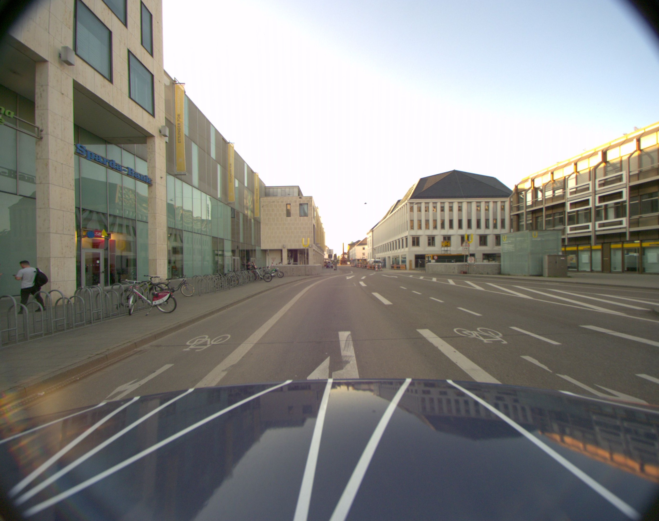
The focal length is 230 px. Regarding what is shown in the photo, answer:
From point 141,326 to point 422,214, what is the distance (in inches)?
1761

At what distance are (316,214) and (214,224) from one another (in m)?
25.1

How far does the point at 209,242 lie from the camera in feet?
83.8

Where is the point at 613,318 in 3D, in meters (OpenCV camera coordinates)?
(6.97, 1.36, 5.72)

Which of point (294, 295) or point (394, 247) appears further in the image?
point (394, 247)

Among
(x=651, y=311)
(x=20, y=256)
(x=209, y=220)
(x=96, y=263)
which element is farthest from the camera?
(x=209, y=220)

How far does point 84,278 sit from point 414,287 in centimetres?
1831

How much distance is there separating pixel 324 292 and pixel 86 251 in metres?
13.5

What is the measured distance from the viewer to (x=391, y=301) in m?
9.01

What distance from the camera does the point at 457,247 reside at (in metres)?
43.3

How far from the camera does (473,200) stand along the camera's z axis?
43.0 m

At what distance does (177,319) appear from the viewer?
677cm

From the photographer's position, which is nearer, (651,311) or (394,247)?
(651,311)

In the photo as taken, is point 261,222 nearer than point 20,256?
No

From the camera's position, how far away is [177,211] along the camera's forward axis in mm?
20320

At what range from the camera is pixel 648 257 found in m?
20.3

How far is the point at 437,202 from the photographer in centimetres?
4340

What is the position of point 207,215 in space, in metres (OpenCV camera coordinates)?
(-13.41, -5.12, 25.13)

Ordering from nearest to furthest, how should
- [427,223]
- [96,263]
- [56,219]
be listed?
[56,219] < [96,263] < [427,223]

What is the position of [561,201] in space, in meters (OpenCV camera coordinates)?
(26.11, -6.98, 26.21)

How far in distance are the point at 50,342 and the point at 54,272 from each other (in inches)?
226

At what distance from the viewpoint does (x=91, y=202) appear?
1320 centimetres

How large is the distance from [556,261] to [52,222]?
31.0 m
